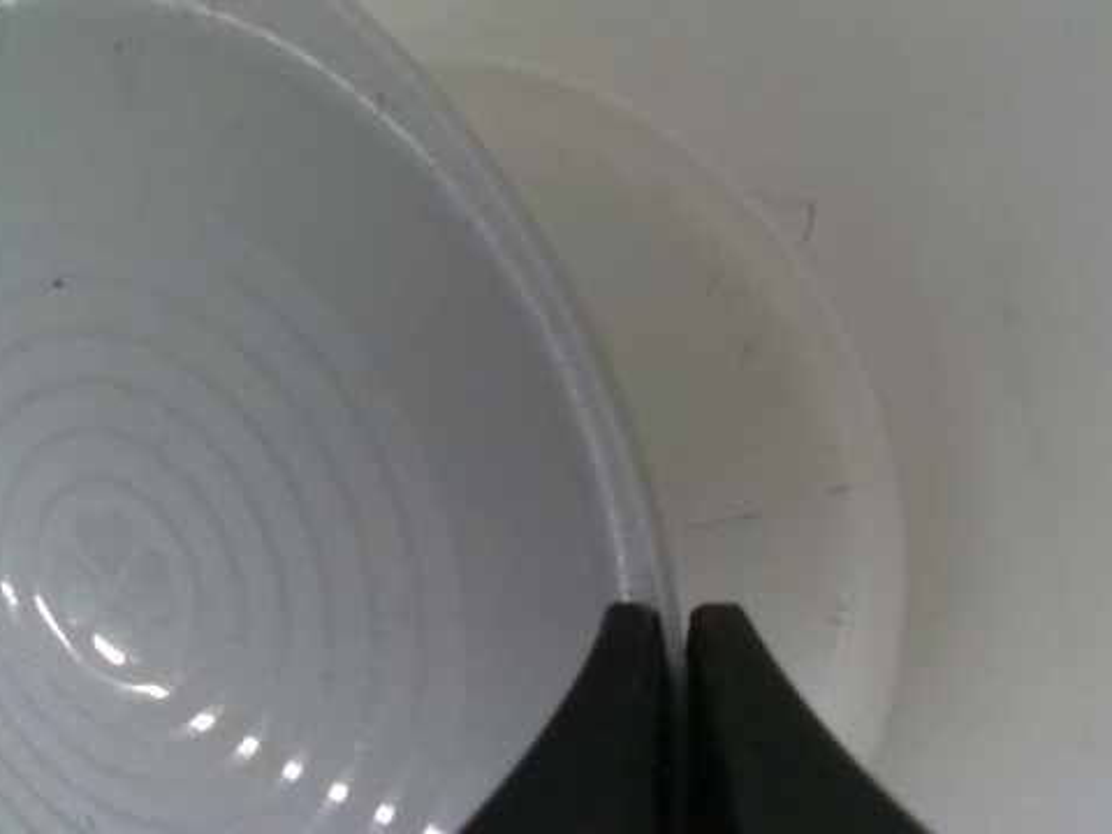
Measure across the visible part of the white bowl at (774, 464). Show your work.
Actual size ≈ 12.8 cm
Edge pixels: (585, 94), (884, 724)
Size in pixels = √((884 − 585)² + (724 − 94)²) = 697 px
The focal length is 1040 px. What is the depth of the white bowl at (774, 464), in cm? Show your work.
Depth = focal length × actual size ÷ size in pixels = 1040 × 12.8 ÷ 697 = 19.1 cm
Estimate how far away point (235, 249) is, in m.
0.14
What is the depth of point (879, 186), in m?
0.18
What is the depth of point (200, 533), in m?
0.14
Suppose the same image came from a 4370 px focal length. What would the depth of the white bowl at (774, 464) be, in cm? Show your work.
Depth = focal length × actual size ÷ size in pixels = 4370 × 12.8 ÷ 697 = 80.3 cm
